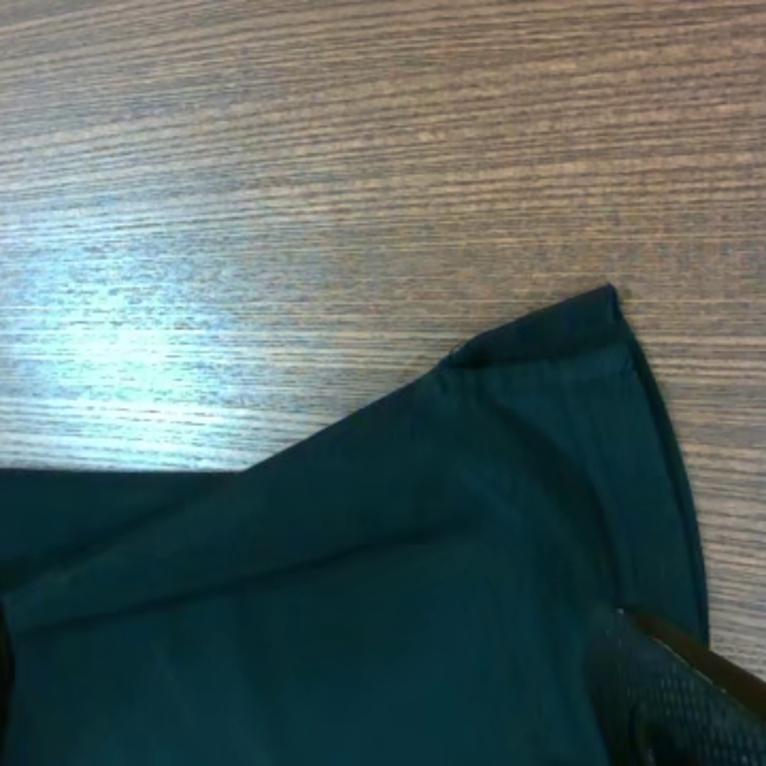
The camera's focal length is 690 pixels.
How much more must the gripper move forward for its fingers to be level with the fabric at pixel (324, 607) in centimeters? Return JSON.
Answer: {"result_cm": 8.3}
